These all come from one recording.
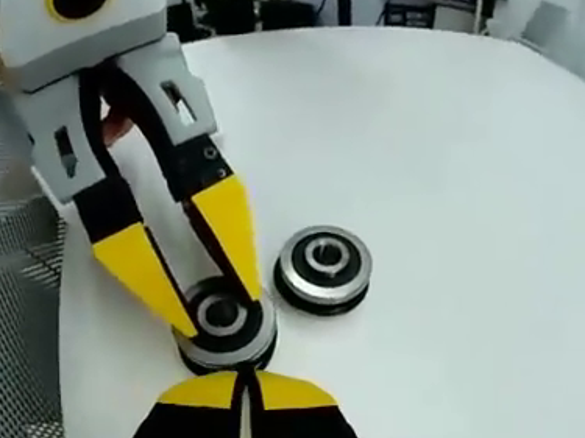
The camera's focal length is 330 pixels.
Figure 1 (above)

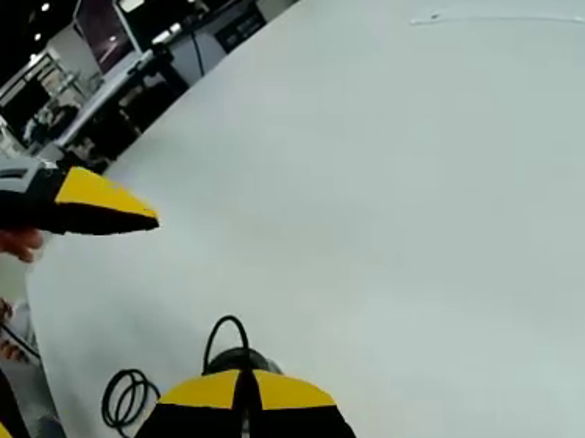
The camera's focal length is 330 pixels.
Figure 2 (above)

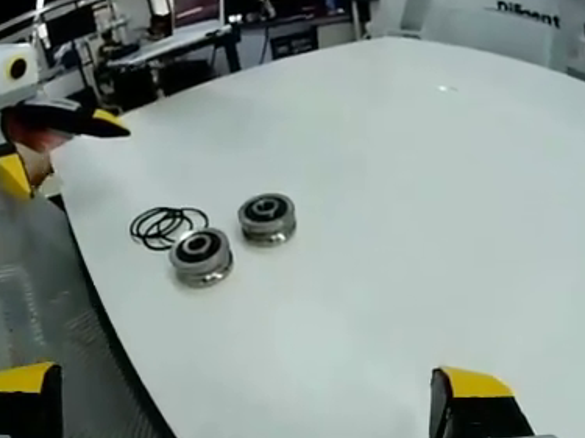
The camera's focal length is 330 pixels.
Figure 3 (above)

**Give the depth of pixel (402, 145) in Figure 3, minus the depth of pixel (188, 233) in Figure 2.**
0.067 m.

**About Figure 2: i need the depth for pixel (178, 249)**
0.260 m.

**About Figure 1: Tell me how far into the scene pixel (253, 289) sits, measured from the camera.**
0.126 m.

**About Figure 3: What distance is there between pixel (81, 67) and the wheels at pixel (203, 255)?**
3.687 m.

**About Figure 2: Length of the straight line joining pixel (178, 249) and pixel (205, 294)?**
0.064 m.

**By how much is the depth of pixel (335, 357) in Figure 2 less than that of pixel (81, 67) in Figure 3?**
2.568 m.

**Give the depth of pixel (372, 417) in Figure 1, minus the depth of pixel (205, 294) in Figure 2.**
-0.101 m.

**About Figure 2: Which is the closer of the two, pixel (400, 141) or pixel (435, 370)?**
Pixel (435, 370).

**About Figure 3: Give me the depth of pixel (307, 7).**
2.421 m.

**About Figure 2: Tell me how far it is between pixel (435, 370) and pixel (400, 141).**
0.158 m.

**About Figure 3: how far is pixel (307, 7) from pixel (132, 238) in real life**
2.857 m.

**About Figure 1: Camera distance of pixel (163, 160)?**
0.129 m.

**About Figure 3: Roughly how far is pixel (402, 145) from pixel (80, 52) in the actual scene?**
3.819 m.

